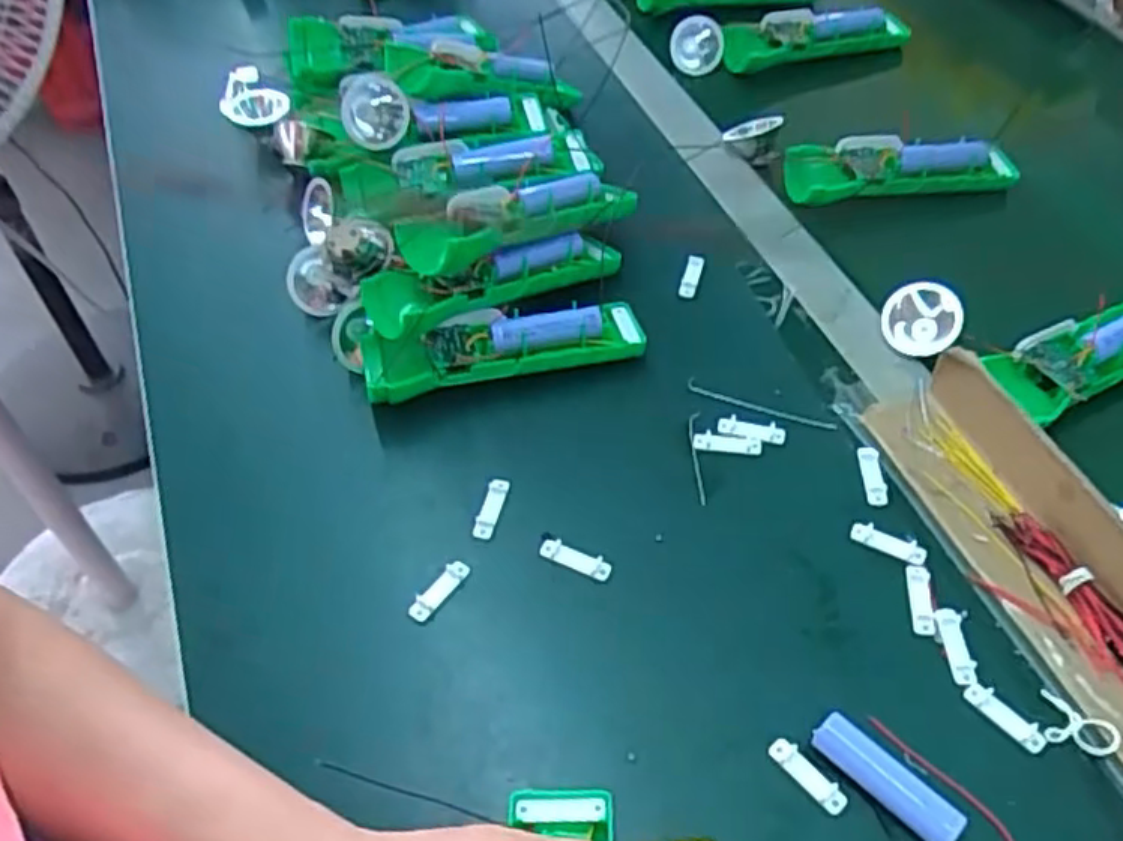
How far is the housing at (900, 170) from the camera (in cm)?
66.3
